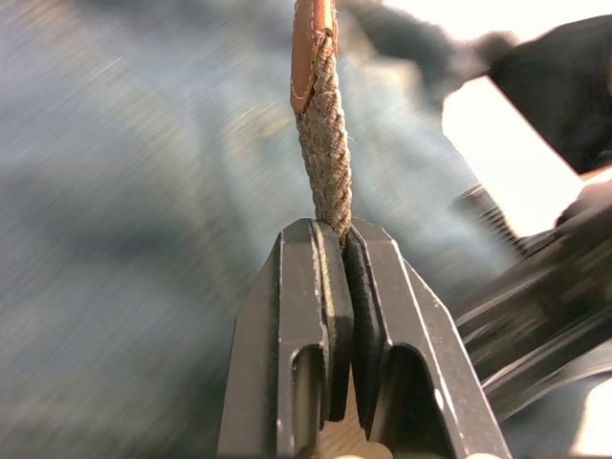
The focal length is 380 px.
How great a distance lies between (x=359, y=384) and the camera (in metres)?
0.066

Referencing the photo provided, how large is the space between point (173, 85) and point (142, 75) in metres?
0.012

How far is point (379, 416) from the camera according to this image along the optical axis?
0.063 metres

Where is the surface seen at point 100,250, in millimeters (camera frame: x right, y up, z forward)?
(-56, -6, 102)

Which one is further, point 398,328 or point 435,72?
point 435,72

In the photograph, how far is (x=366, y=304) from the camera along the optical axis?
6.3 cm

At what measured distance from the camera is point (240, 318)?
6.2 cm

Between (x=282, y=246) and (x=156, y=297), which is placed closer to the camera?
(x=282, y=246)

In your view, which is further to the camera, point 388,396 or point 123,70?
point 123,70

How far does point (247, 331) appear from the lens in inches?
2.38

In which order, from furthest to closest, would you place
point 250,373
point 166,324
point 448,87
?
point 448,87 → point 166,324 → point 250,373

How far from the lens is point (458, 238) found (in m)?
0.199

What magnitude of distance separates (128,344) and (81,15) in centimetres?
13.2

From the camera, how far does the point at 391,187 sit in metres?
0.200

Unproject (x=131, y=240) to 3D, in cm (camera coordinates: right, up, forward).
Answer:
(-5.0, -0.4, 10.8)

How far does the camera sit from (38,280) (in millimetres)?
90

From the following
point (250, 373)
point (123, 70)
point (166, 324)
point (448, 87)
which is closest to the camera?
point (250, 373)

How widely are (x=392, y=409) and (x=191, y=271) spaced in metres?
0.073

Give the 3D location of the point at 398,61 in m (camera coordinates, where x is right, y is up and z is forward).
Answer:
(0.075, 0.136, 0.307)

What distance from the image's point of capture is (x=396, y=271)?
6.8 centimetres

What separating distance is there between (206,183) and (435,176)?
0.477ft

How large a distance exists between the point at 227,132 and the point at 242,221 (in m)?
0.045

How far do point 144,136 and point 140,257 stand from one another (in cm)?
4.9
